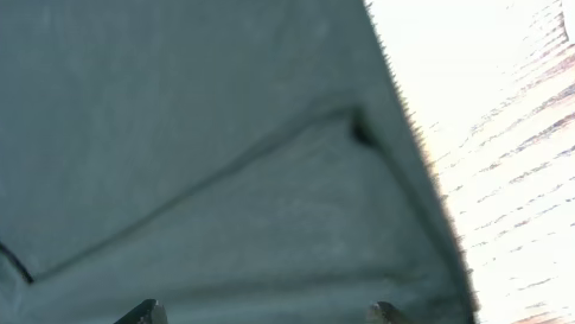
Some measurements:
Measured from the camera, the point at (203, 21) is 22.2 centimeters away.
Of the pair the point at (230, 235) and the point at (410, 243), the one farther out is the point at (230, 235).
Seen from the camera, the point at (243, 185) lies at a depth of 24.6 centimeters.
